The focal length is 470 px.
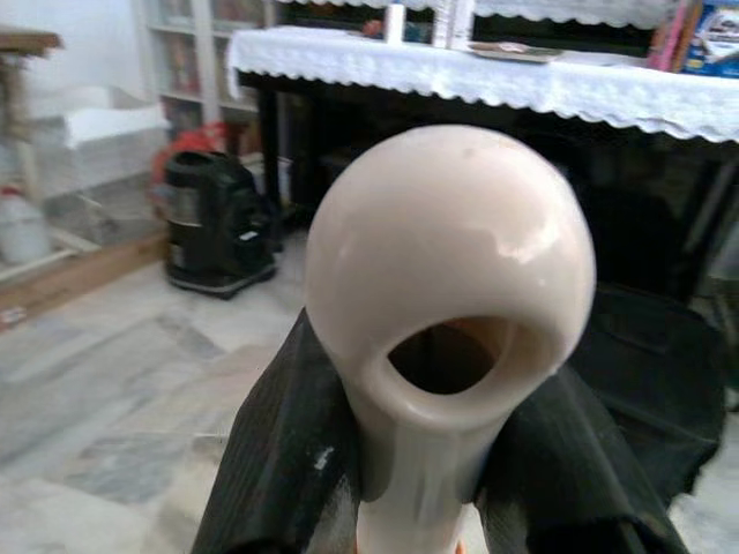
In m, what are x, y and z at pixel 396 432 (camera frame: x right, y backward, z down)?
(0.003, -0.060, 0.020)

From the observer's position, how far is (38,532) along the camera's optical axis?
814 mm

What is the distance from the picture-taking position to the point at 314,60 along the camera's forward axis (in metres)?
1.241

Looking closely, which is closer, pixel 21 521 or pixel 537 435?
pixel 537 435

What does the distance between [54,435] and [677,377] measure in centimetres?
126.2

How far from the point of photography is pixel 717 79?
0.967 metres

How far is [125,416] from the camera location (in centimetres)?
100.9

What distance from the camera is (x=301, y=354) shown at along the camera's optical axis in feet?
0.221

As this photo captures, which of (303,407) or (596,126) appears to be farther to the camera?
(596,126)

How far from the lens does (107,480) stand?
890mm

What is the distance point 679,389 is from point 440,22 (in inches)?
39.68

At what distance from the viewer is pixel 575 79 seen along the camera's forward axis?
1.033 metres

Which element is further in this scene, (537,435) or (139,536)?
(139,536)

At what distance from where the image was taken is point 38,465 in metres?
0.906

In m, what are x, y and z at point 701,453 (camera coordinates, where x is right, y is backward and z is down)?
(0.603, -0.862, 0.320)

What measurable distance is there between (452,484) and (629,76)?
3.841ft

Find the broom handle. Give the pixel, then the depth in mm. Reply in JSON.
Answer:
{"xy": [445, 335], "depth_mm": 62}

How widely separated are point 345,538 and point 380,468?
0.042 ft
